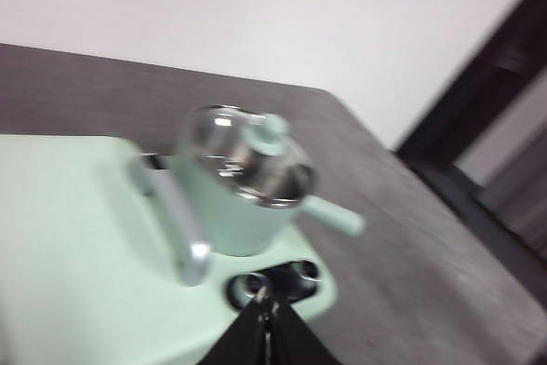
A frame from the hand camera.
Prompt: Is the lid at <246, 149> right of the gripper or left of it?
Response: left

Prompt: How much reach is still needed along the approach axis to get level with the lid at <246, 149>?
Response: approximately 333 millimetres

